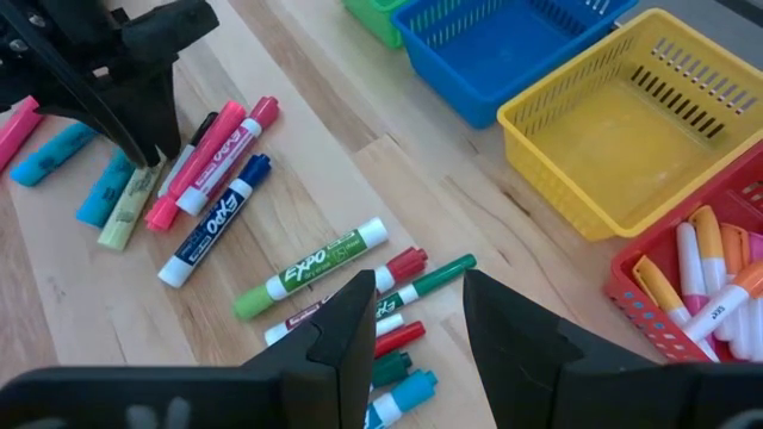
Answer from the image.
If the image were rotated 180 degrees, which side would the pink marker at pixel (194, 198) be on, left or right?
right

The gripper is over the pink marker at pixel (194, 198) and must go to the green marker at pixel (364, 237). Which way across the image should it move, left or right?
right

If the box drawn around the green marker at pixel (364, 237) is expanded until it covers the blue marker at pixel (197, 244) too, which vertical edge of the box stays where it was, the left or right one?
right

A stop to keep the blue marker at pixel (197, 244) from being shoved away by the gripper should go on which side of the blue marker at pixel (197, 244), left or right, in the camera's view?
left

